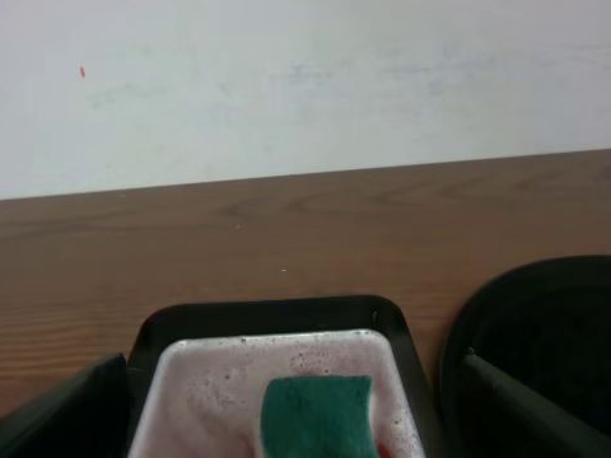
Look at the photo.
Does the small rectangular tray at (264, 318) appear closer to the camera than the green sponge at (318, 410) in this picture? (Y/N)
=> N.
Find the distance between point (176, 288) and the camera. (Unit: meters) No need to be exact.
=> 0.39
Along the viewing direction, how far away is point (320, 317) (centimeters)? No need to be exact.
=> 32
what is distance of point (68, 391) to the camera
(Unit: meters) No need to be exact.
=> 0.07
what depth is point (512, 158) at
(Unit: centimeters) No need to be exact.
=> 64
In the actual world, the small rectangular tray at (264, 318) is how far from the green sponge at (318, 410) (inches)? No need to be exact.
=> 4
